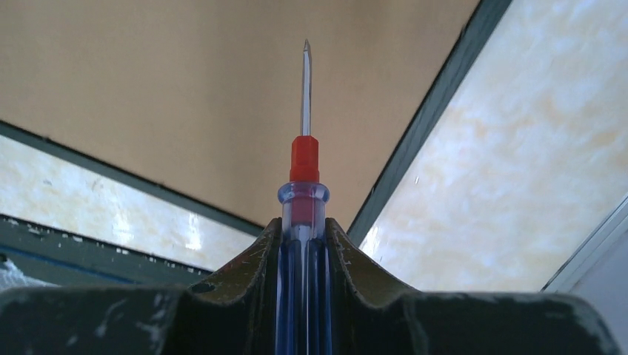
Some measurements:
the screwdriver at pixel x=304, y=158 depth value - 13.1 centimeters
farther item, the point at x=492, y=74 vs the point at x=293, y=251 - The point at x=492, y=74
Euclidean distance the point at x=52, y=66 to the screwdriver at pixel x=304, y=158 - 27.8 centimeters
the point at x=52, y=66 depth from viewpoint - 27.3 centimeters
more distant: the point at x=217, y=91 or the point at x=432, y=255 - The point at x=432, y=255
